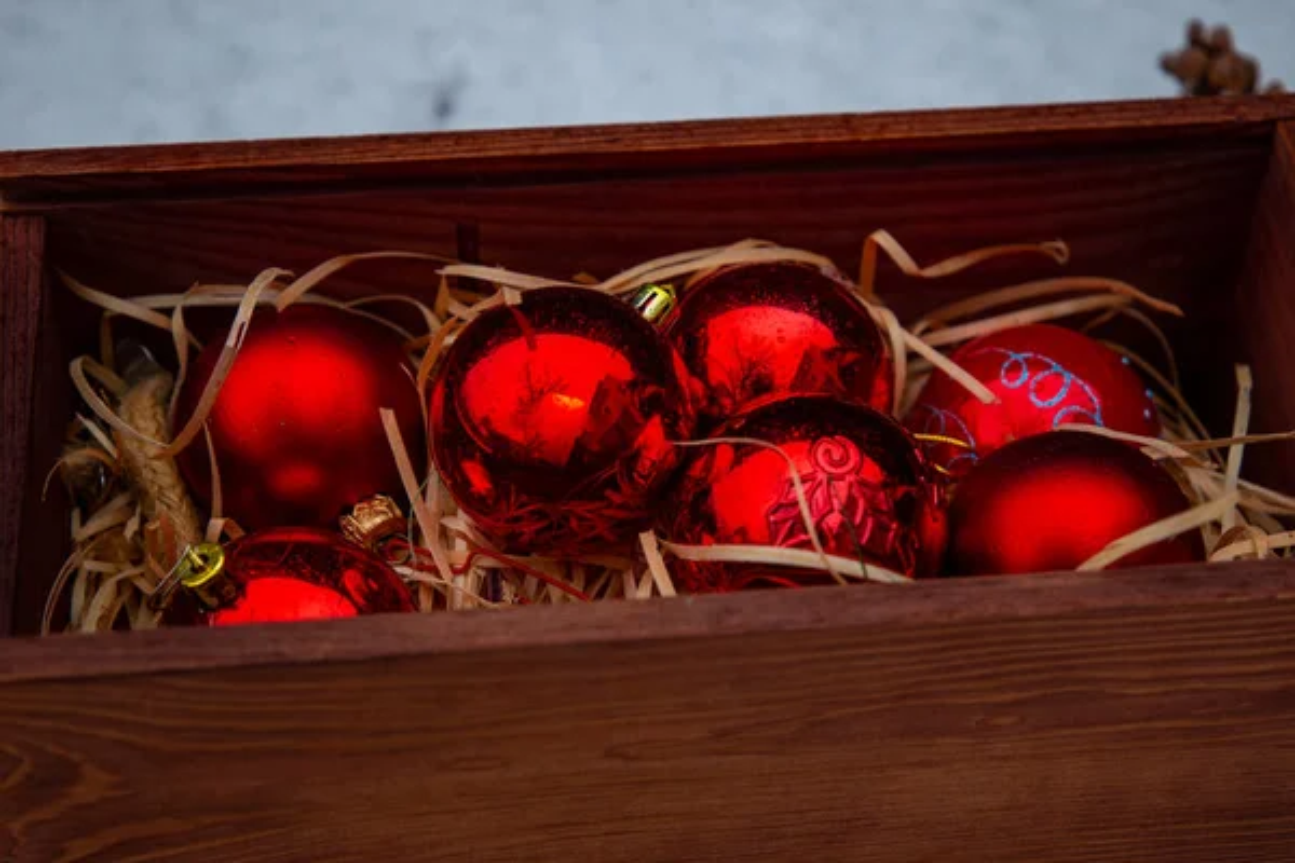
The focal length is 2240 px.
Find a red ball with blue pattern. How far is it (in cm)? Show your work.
Location: (1028, 393)
Edges: (905, 419), (1138, 376)
Span in pixels = sqrt((1138 - 905)**2 + (419 - 376)**2) = 237 px
True span ~ 6.2 cm
Distance from the camera = focal length * true span / span in pixels = 2240 * 6.2 / 237 = 58.6 cm
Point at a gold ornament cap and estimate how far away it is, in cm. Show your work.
Location: (199, 579)
Edges: (154, 592), (225, 572)
Span in pixels = sqrt((225 - 154)**2 + (592 - 572)**2) = 74 px
True span ~ 1.7 cm
Distance from the camera = focal length * true span / span in pixels = 2240 * 1.7 / 74 = 51.5 cm
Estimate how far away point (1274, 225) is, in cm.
59.5
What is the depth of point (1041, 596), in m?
0.474
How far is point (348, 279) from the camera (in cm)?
61.1
